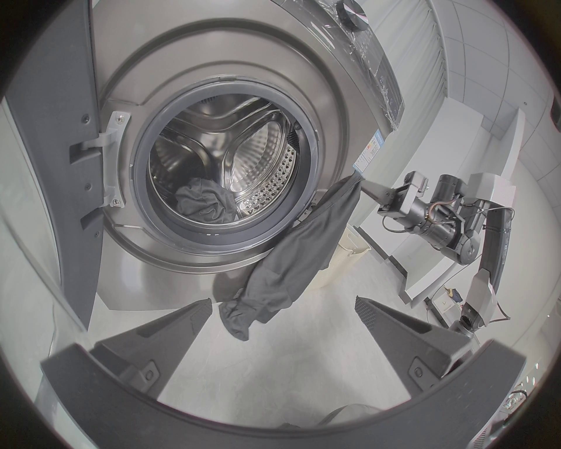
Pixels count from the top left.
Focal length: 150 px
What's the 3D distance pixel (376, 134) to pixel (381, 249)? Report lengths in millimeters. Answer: 2423 mm
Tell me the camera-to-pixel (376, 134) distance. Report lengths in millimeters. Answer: 291 mm
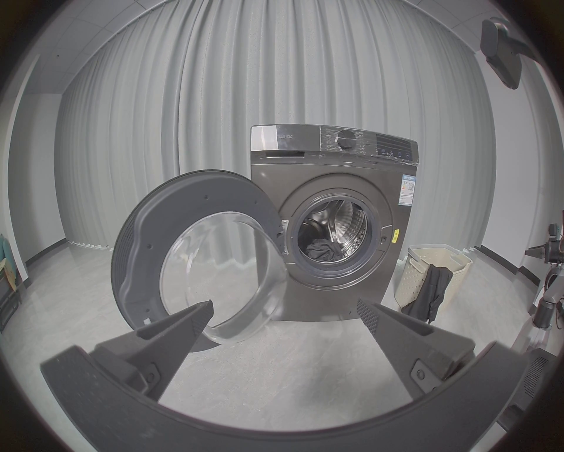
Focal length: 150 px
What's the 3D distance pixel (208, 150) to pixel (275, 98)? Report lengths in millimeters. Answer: 573 mm
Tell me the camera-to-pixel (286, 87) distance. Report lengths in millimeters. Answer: 774 mm
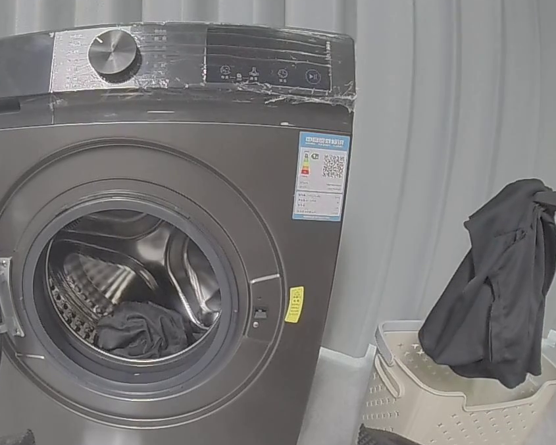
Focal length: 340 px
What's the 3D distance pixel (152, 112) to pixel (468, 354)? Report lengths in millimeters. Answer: 559 mm
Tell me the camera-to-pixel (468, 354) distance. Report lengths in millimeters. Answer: 487 mm
